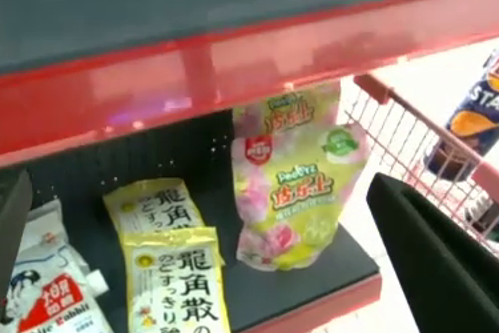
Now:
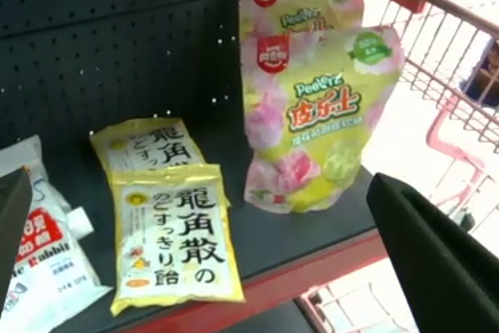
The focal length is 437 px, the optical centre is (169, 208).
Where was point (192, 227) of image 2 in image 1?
[191, 287]
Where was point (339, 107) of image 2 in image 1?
[315, 189]
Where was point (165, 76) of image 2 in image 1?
[169, 146]
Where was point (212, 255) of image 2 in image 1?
[208, 313]
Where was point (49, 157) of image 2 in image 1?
[69, 217]
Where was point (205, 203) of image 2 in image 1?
[203, 264]
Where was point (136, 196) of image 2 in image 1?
[144, 258]
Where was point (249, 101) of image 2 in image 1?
[238, 187]
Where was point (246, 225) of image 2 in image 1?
[238, 284]
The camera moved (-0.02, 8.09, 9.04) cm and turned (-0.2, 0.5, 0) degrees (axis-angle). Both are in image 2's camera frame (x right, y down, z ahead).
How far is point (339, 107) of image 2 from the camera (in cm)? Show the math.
Match in image 1: (315, 189)
Lens distortion: small
With the camera's turn undone = (315, 189) rotated by (0.2, -0.5, 0) degrees = (311, 188)
Shift in y = 188 - 107 = 81 px
Pixels from centre = 188 - 208 = -20 px
Depth = (focal length * move down - pixels from centre * move ahead) / shift = (437 * 8.09 - (-20) * 9.04) / 81 = (3535.33 - (-180.8)) / 81 = 3716.13 / 81 = 45.9 cm
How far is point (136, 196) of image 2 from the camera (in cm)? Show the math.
Match in image 1: (144, 258)
Lens distortion: small
With the camera's turn undone = (144, 258) rotated by (0.2, -0.5, 0) degrees = (140, 256)
Shift in y = 256 - 196 = 60 px
Pixels from centre = 256 - 208 = 48 px
Depth = (focal length * move down - pixels from centre * move ahead) / shift = (437 * 8.09 - 48 * 9.04) / 60 = (3535.33 - 433.92) / 60 = 3101.41 / 60 = 51.7 cm
